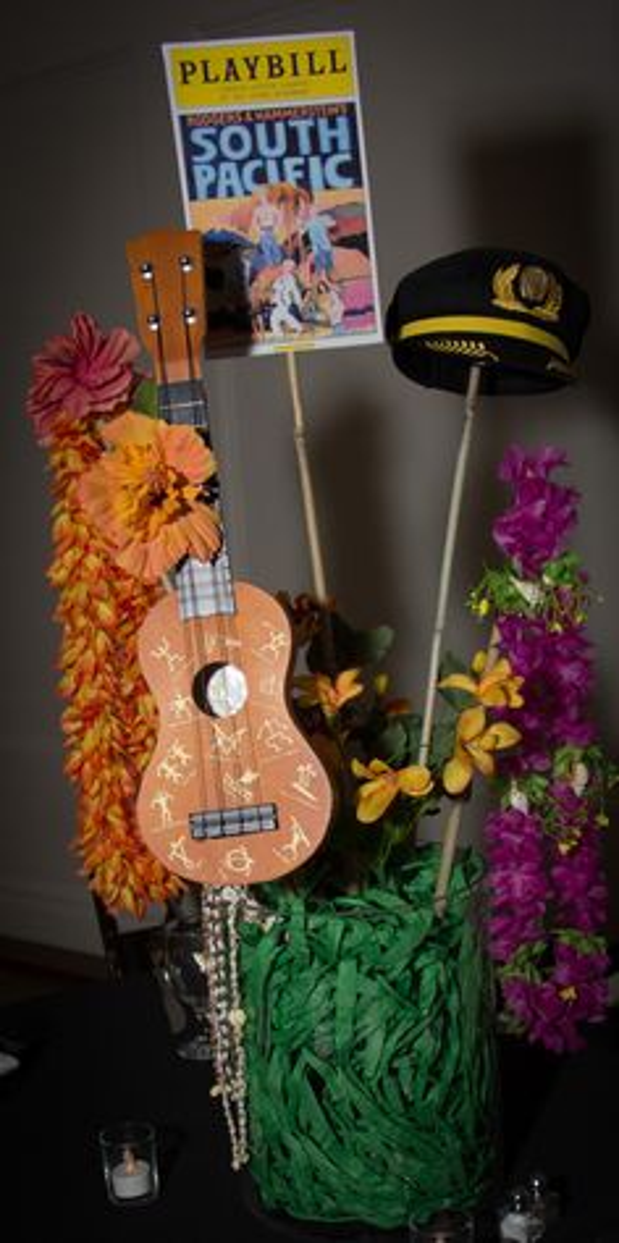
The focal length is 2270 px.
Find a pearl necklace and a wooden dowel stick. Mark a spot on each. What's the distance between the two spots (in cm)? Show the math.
Pearl necklace: pixel (226, 1008), depth ≈ 185.0 cm
Wooden dowel stick: pixel (447, 562), depth ≈ 183.5 cm
Gap in the image plane ≈ 40.4 cm
Depth gap = 185.0 - 183.5 = 1.5 cm
Total distance = √(gap in the image plane² + depth gap²) = √(40.4² + 1.5²) = 40.4 cm
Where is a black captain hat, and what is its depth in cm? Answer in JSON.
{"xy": [489, 323], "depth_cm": 183.4}
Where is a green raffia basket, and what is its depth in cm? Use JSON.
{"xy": [373, 1050], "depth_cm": 173.2}
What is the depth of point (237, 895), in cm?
181.0
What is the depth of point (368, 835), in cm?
186.1
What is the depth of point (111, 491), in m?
1.783
